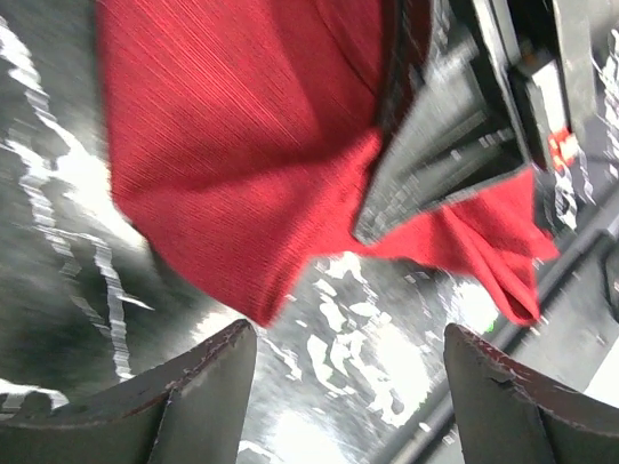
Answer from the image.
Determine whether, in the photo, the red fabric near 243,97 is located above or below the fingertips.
Above
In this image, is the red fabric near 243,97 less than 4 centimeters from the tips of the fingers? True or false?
False
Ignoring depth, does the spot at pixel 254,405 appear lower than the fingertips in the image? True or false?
True
